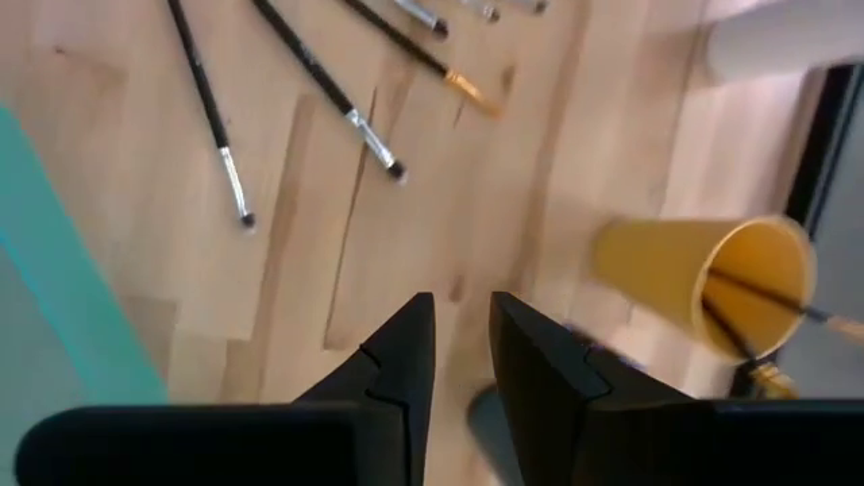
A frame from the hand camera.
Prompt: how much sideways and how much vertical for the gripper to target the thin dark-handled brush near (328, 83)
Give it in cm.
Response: 7.0 centimetres to the left; 5.1 centimetres up

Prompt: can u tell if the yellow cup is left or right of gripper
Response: right

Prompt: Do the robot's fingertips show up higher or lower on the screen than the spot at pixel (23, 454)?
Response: higher

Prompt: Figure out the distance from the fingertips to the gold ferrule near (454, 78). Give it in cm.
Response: 20.8 centimetres

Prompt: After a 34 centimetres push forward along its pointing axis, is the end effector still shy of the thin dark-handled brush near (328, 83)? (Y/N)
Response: N

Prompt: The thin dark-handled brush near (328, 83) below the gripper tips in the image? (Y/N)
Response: N

